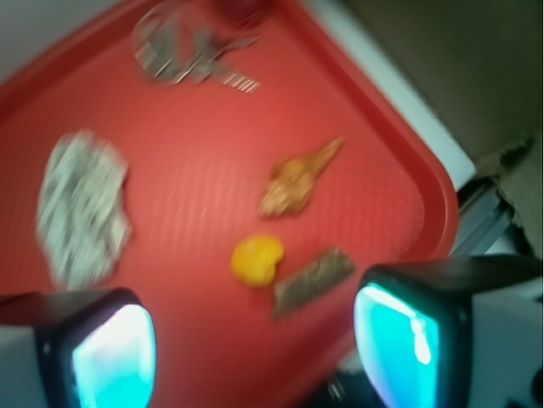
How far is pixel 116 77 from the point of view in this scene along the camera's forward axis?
8.22 inches

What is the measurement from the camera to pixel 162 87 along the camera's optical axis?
0.21 meters

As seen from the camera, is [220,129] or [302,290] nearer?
[302,290]

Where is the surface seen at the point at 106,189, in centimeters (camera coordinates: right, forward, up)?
(-9.7, 17.7, 1.2)

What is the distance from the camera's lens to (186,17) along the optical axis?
0.721 ft

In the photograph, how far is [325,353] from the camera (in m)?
0.18

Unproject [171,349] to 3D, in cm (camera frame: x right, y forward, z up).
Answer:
(-5.8, 18.2, -9.4)

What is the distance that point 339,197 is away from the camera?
0.681ft

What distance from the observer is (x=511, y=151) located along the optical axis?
0.643 ft

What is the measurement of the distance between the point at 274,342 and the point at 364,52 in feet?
0.80

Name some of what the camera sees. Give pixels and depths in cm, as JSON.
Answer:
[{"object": "duck", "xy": [257, 259], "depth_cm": 17.3}, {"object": "shell", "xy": [297, 179], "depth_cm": 18.0}]

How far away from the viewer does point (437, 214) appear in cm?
20.1

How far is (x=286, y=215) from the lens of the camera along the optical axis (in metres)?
0.20

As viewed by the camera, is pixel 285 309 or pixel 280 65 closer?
pixel 285 309

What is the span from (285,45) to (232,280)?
18.9 cm

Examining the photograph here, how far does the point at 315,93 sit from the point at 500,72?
0.418 ft

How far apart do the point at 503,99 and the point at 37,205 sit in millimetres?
338
